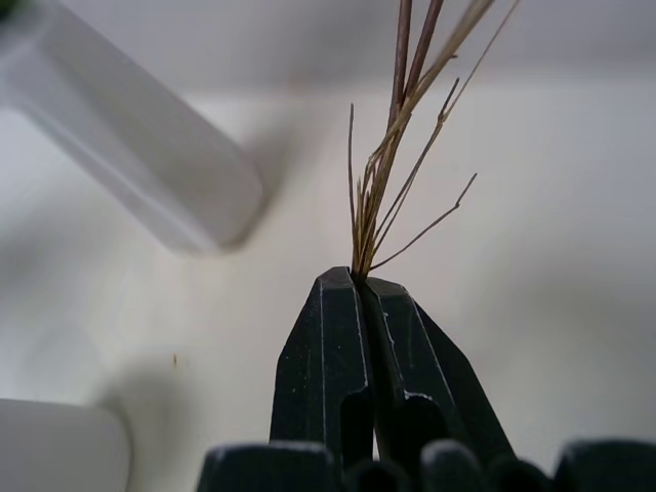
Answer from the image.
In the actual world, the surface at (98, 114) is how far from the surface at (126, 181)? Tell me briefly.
~4.0 cm
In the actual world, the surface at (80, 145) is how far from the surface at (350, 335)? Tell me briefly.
~17.8 cm
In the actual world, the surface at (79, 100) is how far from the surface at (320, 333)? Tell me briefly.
~16.4 cm
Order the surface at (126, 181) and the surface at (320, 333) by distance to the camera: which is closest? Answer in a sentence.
The surface at (320, 333) is closer to the camera.
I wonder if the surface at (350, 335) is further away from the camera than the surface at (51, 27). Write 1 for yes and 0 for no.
0
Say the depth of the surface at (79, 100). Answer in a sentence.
Its depth is about 17.1 cm.
